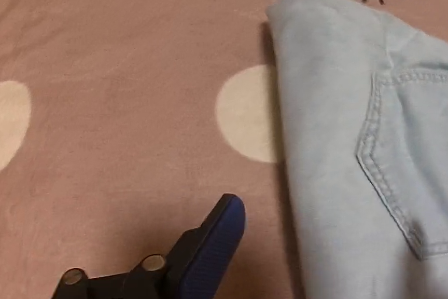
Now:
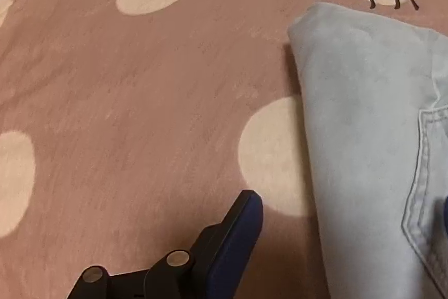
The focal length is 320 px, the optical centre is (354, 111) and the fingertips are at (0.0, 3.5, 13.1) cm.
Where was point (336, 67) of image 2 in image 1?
[307, 33]
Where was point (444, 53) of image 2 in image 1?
[399, 34]
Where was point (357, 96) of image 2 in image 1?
[322, 54]
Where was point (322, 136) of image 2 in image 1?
[292, 86]
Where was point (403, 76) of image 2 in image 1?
[362, 44]
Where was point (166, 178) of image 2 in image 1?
[152, 124]
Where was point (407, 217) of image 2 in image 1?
[361, 148]
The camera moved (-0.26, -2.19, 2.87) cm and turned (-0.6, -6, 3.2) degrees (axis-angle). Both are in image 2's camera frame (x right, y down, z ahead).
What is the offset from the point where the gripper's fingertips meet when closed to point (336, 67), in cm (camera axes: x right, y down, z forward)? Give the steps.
Match in image 1: (307, 33)
Lens distortion: small
Without the rotation = (307, 33) rotated by (0.6, 6, -3.2) degrees = (336, 32)
Parallax in y = 32 - 67 = -35 px
Pixels from centre = 32 - 111 = -79 px
Depth = (focal length * move down - pixels from centre * move ahead) / parallax = (320 * (-2.19) - (-79) * 2.87) / (-35) = (-700.8 - (-226.73)) / (-35) = -474.07 / (-35) = 13.5 cm
Right of the camera = (x - centre x) * depth / focal length = (336 - 354) * 13.5 / 320 = -0.8 cm
Down from the camera = (y - centre y) * depth / focal length = (67 - 111) * 13.5 / 320 = -1.9 cm
From the fingertips = (right, down, depth) - fingertips = (-0.8, -1.9, 13.5) - (0.0, 3.5, 13.1) = (-0.8, -5.4, 0.4) cm
Would the fingertips close on that exact spot? no
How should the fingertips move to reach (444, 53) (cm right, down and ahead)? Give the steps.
Match in image 1: (399, 34)
Lens distortion: small
Without the rotation = (399, 34) rotated by (0.6, 6, -3.2) degrees = (429, 25)
Parallax in y = 25 - 53 = -28 px
Pixels from centre = 25 - 111 = -86 px
Depth = (focal length * move down - pixels from centre * move ahead) / parallax = (320 * (-2.19) - (-86) * 2.87) / (-28) = (-700.8 - (-246.82)) / (-28) = -453.98 / (-28) = 16.2 cm
Right of the camera ≈ 4.7 cm
Down from the camera ≈ -3.0 cm
From the fingertips = (right, down, depth) - fingertips = (4.7, -3.0, 16.2) - (0.0, 3.5, 13.1) = (4.7, -6.5, 3.1) cm
Would the fingertips close on that exact spot? no
